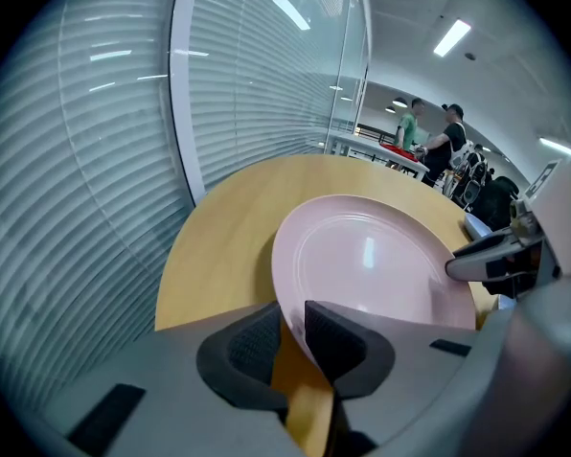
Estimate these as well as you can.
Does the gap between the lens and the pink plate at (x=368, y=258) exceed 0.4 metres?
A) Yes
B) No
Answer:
B) No
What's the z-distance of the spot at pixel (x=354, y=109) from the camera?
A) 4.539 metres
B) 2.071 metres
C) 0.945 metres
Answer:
B) 2.071 metres
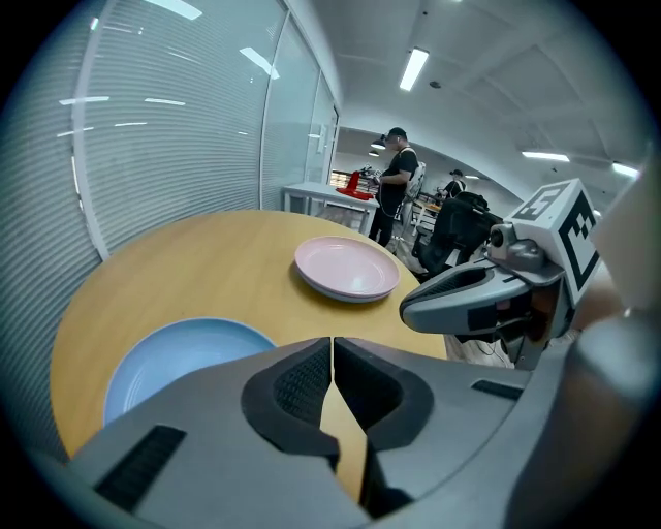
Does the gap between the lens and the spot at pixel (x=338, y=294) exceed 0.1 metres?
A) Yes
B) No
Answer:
A) Yes
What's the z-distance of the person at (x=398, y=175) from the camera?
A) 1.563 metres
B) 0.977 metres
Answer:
A) 1.563 metres
